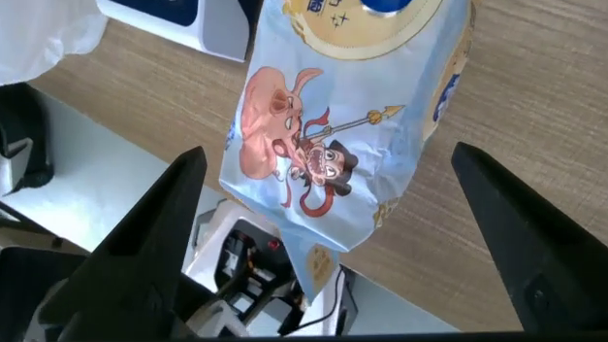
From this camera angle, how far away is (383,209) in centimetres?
13.2

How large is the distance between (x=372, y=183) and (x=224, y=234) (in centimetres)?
91.6

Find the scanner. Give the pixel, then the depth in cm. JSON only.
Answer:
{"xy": [219, 33], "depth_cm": 20.6}

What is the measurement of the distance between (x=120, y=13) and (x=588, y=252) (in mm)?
264

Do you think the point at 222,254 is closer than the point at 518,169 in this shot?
No

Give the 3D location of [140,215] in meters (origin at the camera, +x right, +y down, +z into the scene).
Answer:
(-0.044, 0.012, 0.085)

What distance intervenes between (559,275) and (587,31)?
0.158 m

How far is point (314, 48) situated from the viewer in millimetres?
114

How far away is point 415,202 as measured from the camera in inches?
8.48

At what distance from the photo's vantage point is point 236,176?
0.467 ft

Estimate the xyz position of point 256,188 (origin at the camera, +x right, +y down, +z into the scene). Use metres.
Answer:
(-0.021, 0.008, 0.139)

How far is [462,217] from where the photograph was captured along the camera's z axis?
20.6 cm

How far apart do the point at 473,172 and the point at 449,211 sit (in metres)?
0.111

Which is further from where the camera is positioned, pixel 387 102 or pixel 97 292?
pixel 387 102

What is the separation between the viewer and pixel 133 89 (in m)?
0.296

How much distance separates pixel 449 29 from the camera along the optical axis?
10.6 cm

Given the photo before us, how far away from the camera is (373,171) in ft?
0.395

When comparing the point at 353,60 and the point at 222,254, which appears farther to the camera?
the point at 222,254
